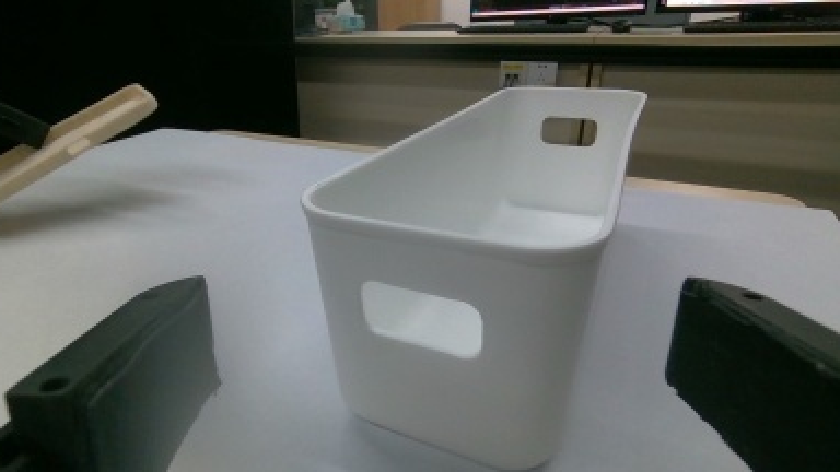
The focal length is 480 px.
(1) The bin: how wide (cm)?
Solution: approx. 8.6 cm
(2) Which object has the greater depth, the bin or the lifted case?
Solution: the lifted case
